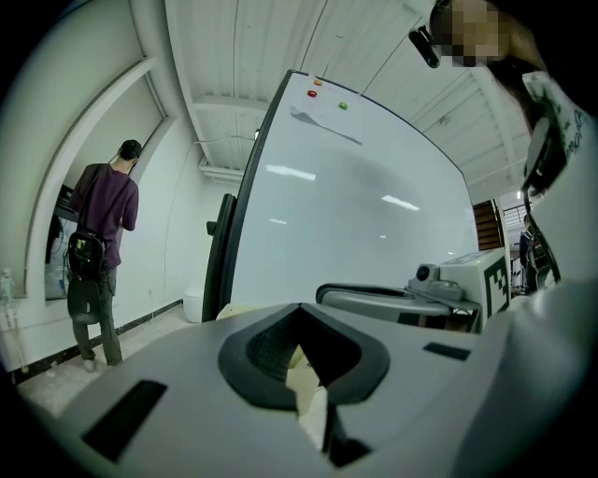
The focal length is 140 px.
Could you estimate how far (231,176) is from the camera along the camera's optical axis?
2.193 meters

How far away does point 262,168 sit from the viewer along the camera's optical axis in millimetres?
232

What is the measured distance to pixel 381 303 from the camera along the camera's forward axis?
0.285 ft

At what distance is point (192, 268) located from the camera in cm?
202.6

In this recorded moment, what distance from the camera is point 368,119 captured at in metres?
0.344

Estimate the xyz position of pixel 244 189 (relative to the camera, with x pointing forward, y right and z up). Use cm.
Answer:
(21.6, -9.0, 8.0)

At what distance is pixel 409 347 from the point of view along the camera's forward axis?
40 mm

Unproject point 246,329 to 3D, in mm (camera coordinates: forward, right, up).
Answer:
(64, -28, -49)

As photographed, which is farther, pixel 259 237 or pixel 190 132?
pixel 190 132

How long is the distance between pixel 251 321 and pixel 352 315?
0.216 ft

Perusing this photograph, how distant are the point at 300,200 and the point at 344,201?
0.292ft

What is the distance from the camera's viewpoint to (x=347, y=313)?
0.296ft

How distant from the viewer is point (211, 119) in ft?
4.309

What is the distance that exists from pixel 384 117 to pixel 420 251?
1.608 feet

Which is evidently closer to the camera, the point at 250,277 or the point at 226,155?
the point at 250,277

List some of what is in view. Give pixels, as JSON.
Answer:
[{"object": "holder", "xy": [313, 411]}]

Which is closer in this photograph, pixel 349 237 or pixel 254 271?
pixel 254 271

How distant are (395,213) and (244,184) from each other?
1.091 ft
